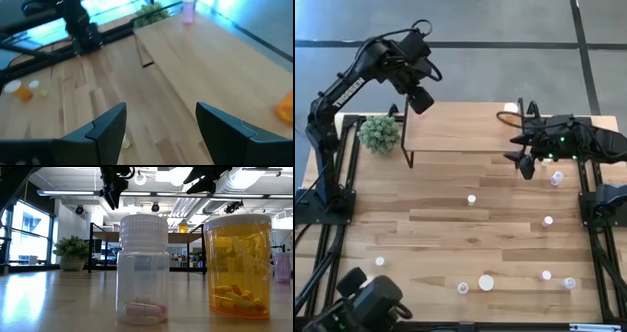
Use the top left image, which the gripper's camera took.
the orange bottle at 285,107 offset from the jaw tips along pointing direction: 9 cm
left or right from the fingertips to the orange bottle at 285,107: Right
